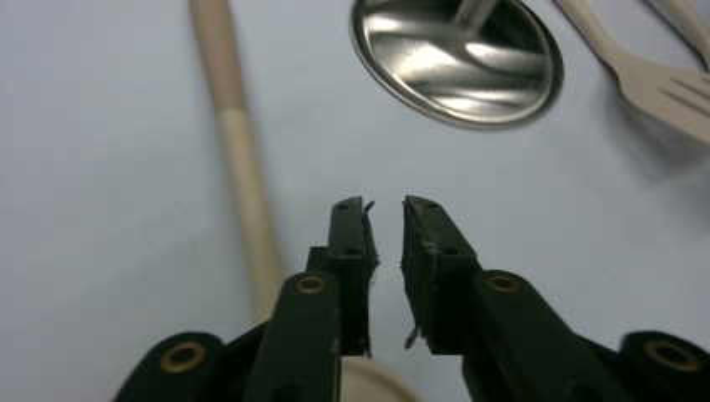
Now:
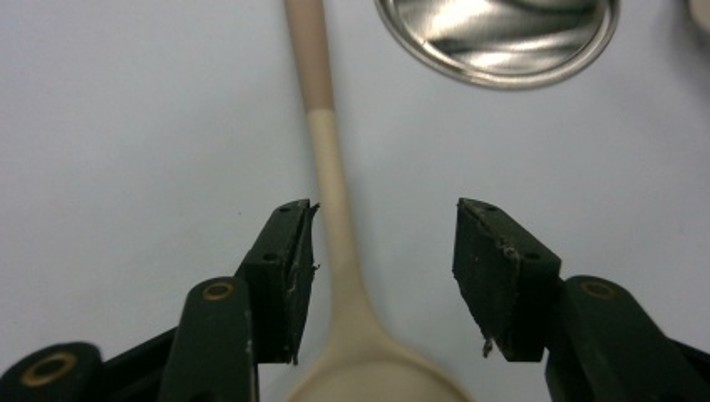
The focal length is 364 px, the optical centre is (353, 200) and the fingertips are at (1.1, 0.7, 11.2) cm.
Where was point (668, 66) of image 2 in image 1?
[603, 133]
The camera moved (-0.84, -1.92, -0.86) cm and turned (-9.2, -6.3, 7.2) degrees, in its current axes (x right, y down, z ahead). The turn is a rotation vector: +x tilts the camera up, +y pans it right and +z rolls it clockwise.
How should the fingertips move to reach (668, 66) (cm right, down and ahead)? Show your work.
In image 1: (603, 133)
Lens distortion: small
Without the rotation = (603, 133) rotated by (9.2, 6.3, -7.2) degrees = (667, 22)
Disparity in y = 22 - 66 = -44 px
Pixels from centre = 22 - 200 = -178 px
Depth = (focal length * move down - pixels from centre * move ahead) / disparity = (364 * (-1.92) - (-178) * (-0.86)) / (-44) = (-698.88 - 153.08) / (-44) = -851.96 / (-44) = 19.4 cm
Right of the camera ≈ 17.0 cm
Down from the camera ≈ -7.2 cm
From the fingertips = (right, down, depth) - fingertips = (17.0, -7.2, 19.4) - (1.1, 0.7, 11.2) = (15.9, -7.9, 8.2) cm
Between the fingers? no
